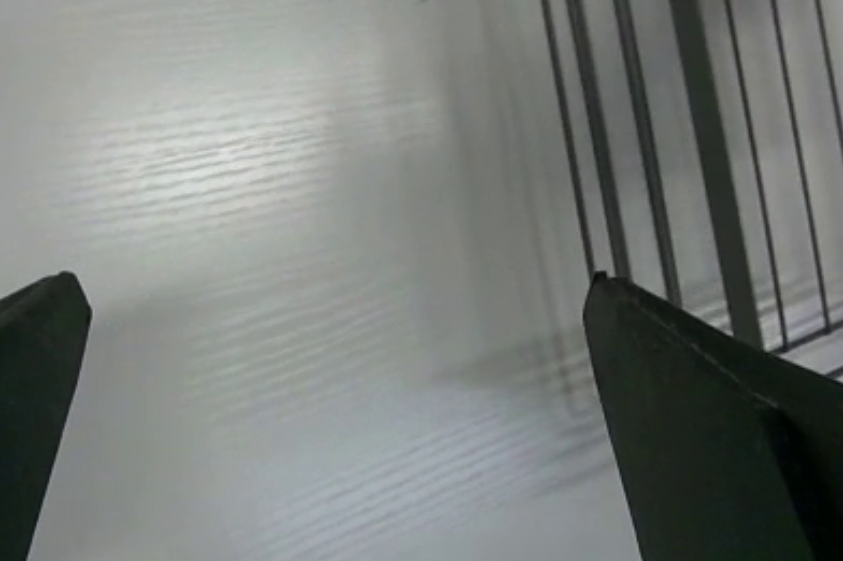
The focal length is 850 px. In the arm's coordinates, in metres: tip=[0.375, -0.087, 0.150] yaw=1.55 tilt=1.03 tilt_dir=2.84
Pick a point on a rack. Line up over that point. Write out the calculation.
Rack: pixel (803, 140)
Where the gripper would land: (167, 286)
Gap right in the picture ≈ 0.313 m
Gap up in the picture ≈ 0.068 m
Picture right, in the arm's axes = (cos(yaw), sin(yaw)) = (cos(1.55), sin(1.55)) = (0.021, 1.000)
Picture up, in the arm's axes = (-sin(yaw), cos(yaw)) = (-1.000, 0.021)
Move = gap right × picture right + gap up × picture up = 0.313 × (0.021, 1.000) + 0.068 × (-1.000, 0.021) = (-0.061, 0.314) m
Goal = tip + move = (0.375, -0.087) + (-0.061, 0.314) = (0.314, 0.227) m
Distance to move = √((-0.061)² + 0.314²) = 0.320 m
Lined up already (within 0.02 m)? 0.320 ≥ 0.02, so no
